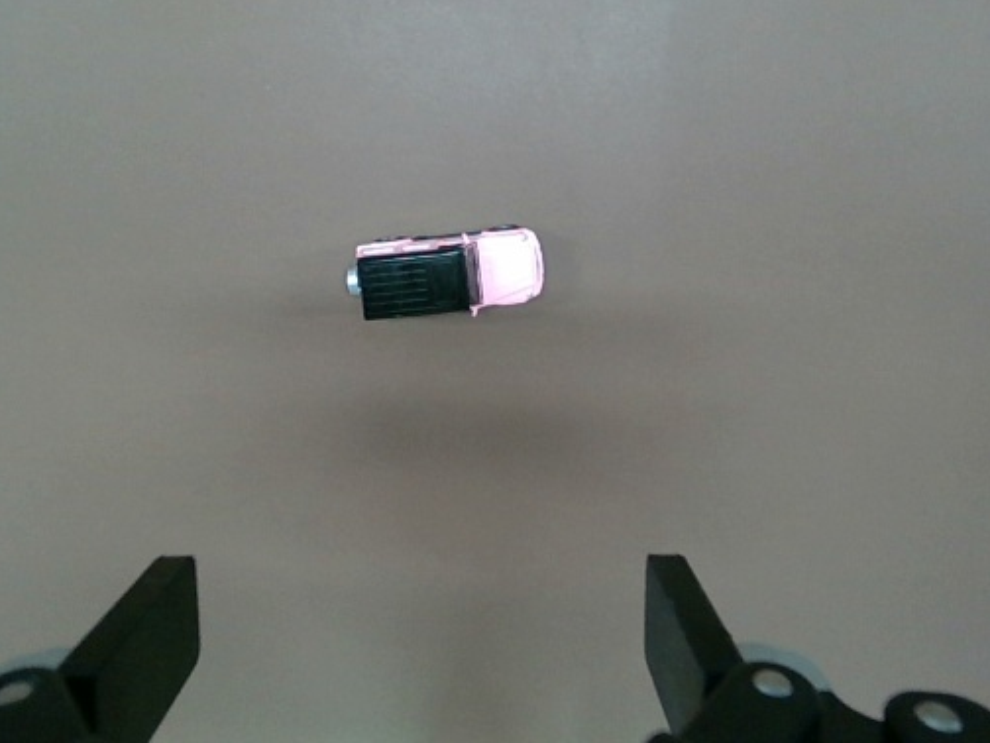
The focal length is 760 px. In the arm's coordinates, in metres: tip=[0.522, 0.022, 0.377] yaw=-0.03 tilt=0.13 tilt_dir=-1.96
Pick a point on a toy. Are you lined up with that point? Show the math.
Toy: at (407, 276)
Spot straight below the gripper: (480, 262)
Error right in the image ≈ -0.047 m
Error up in the image ≈ -0.005 m
Image right, in the arm's axes = (cos(yaw), sin(yaw)) = (cos(-0.03), sin(-0.03)) = (1.000, -0.030)
Image up, in the arm's axes = (-sin(yaw), cos(yaw)) = (0.030, 1.000)
Move = error right × image right + error up × image up = -0.047 × (1.000, -0.030) + (-0.005) × (0.030, 1.000) = (-0.047, -0.004) m
New position = tip + move = (0.522, 0.022) + (-0.047, -0.004) = (0.475, 0.018) m
Length of the move = √((-0.047)² + (-0.004)²) = 0.047 m
Lined up (within 0.02 m)? 0.047 ≥ 0.02, so no
